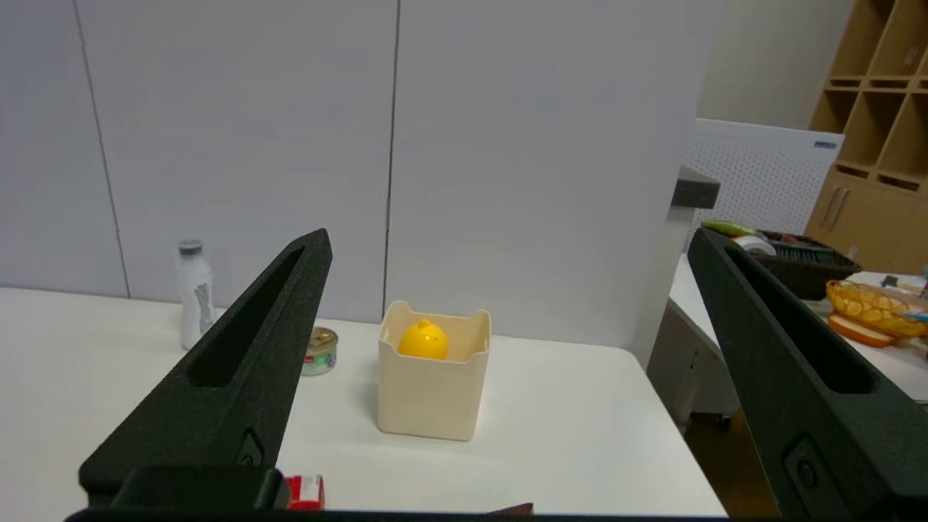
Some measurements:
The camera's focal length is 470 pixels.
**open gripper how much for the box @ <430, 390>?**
10.9 cm

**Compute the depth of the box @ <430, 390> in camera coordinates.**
Roughly 49.7 cm from the viewpoint.

